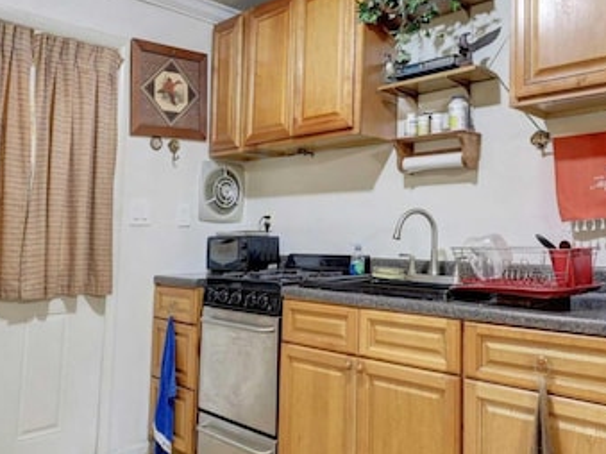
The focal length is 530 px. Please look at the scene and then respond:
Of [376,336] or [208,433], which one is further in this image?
[208,433]

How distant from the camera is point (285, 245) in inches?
122

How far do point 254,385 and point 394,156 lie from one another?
1272 millimetres

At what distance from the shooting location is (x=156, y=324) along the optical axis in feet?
9.27

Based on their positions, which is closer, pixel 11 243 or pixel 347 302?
pixel 347 302

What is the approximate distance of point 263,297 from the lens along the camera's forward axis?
2250 mm

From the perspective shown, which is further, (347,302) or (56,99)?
(56,99)

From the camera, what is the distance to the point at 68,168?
8.12 ft

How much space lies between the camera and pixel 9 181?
7.53 feet

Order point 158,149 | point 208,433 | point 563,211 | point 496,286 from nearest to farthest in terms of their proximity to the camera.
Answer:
point 496,286 → point 563,211 → point 208,433 → point 158,149

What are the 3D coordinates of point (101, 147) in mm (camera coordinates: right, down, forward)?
(-1004, -394, 2592)

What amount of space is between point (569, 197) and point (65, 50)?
2.31 meters

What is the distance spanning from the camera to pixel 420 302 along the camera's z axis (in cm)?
175

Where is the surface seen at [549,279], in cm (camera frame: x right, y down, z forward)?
(80, 17, 173)

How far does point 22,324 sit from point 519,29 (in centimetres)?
241

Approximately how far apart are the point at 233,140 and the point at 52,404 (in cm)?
163

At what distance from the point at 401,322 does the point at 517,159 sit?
2.99 ft

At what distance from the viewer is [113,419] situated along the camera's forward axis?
2.69 metres

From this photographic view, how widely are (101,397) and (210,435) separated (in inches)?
25.6

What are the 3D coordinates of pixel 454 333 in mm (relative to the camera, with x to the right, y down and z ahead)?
(468, 330, 1646)

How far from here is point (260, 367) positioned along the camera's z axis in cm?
222

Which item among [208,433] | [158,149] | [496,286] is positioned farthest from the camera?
[158,149]

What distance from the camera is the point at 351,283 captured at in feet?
7.54
